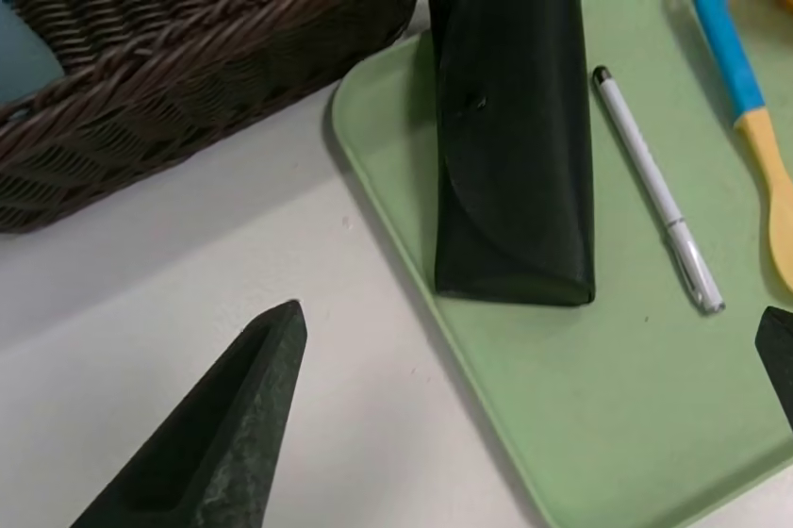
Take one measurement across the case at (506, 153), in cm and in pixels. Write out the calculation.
Actual span ≈ 6.8 cm
Opposite edges: (438, 154), (591, 152)
Span in the image = √((591 - 438)² + (154 - 152)²) = 153 px
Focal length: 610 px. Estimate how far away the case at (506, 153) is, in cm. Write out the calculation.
Depth = focal length · actual span / span in the image = 610 · 6.8 / 153 = 27.1 cm
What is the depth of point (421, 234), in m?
0.300
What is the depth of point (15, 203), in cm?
26.1
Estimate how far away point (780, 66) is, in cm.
32.0
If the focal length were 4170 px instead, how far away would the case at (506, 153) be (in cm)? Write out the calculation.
Depth = focal length · actual span / span in the image = 4170 · 6.8 / 153 = 185.3 cm
